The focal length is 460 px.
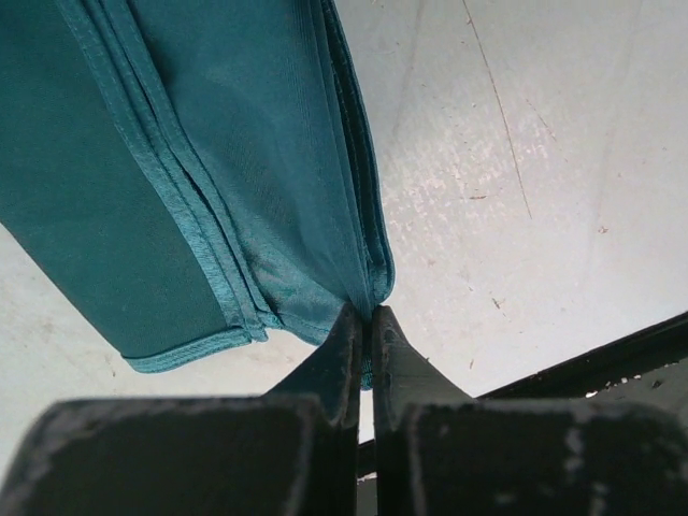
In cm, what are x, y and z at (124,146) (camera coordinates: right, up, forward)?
(-8.0, 4.1, 17.5)

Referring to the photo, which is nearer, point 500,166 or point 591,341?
point 500,166

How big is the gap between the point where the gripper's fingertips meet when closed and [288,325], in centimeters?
7.1

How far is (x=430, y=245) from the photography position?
0.666 ft

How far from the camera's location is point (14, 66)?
0.160 meters

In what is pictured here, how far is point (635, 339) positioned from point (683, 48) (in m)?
0.152

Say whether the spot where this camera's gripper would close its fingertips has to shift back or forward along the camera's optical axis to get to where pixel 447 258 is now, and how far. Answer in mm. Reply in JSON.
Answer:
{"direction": "forward", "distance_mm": 58}

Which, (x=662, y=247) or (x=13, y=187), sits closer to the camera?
(x=13, y=187)

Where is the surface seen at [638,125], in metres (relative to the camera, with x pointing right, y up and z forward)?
(0.119, 0.054, 0.177)

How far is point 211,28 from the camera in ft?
0.503

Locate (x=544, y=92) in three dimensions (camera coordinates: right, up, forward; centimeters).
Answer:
(7.6, 6.3, 17.0)

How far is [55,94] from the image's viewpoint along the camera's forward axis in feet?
0.541

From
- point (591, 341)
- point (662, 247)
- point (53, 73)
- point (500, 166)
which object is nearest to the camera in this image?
point (53, 73)

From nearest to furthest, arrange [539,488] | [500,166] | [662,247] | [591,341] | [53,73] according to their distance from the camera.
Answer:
[539,488]
[53,73]
[500,166]
[662,247]
[591,341]

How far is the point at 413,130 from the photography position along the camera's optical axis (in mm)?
177

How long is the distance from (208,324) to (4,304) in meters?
0.087

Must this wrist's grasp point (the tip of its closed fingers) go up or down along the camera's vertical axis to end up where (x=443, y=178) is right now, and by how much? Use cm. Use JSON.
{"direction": "up", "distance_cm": 5.1}

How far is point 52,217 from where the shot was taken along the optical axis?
0.613ft

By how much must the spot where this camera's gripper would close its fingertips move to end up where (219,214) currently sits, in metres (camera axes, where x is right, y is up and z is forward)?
(-0.057, 0.035, 0.036)

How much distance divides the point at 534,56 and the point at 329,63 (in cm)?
7.6

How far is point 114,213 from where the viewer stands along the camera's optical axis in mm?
187

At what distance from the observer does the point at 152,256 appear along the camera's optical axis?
19.6 centimetres

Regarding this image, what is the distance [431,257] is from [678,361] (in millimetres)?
162

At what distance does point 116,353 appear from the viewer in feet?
0.747

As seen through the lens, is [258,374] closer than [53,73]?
No

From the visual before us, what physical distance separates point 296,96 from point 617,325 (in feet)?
0.648

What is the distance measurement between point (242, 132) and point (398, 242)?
79 mm
